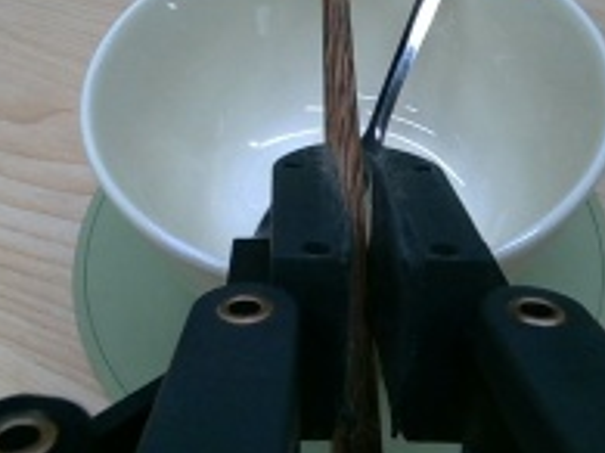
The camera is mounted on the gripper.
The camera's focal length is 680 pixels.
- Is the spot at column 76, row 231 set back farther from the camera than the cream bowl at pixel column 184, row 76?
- yes
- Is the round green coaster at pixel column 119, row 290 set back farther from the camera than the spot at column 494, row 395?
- yes
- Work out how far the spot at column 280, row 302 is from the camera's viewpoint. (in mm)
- It's roughly 74 millimeters from the lens.
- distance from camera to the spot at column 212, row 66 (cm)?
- Estimated at 19.2 centimeters.
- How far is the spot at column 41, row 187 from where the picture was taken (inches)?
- I'd estimate 9.1 inches.
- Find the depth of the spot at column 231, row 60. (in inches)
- It's about 7.7 inches away.
